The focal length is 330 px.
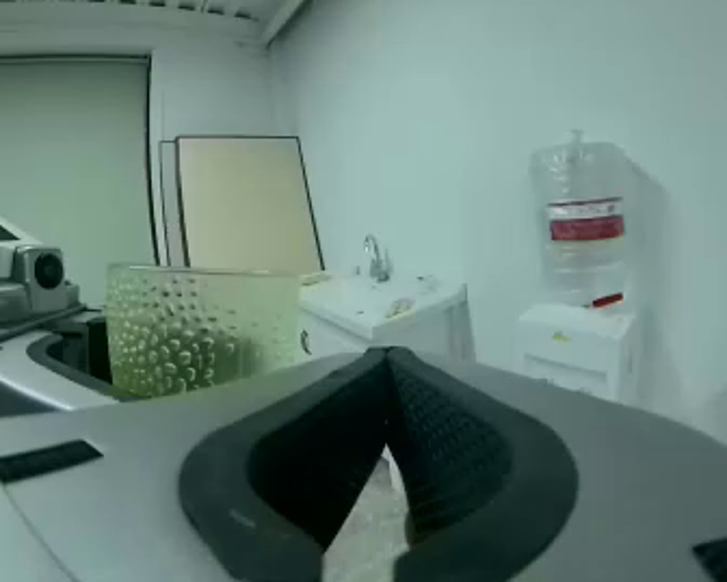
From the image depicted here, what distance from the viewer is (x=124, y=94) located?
193.6cm

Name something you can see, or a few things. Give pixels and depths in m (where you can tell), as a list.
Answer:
- cup [195, 325]
- dispenser [583, 338]: 0.738 m

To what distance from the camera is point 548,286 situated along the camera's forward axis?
2.719 feet

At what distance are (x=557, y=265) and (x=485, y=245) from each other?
0.468 metres

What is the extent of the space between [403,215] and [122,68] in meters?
2.547

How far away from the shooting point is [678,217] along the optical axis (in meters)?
0.666

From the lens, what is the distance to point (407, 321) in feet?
3.994

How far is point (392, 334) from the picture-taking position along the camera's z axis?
118.4cm

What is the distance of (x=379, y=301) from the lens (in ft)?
4.649

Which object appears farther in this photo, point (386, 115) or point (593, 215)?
point (386, 115)

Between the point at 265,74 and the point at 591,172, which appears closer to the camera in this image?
the point at 591,172

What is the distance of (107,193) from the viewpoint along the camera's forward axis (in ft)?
6.591

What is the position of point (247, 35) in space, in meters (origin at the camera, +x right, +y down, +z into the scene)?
(-1.033, -2.052, 2.098)

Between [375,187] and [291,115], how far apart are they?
3.772 feet

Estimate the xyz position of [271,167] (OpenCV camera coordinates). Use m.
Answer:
(-0.663, -0.838, 2.147)

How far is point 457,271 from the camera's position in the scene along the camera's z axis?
1.381 m

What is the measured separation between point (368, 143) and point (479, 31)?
0.831 m

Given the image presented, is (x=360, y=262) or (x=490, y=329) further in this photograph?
(x=360, y=262)
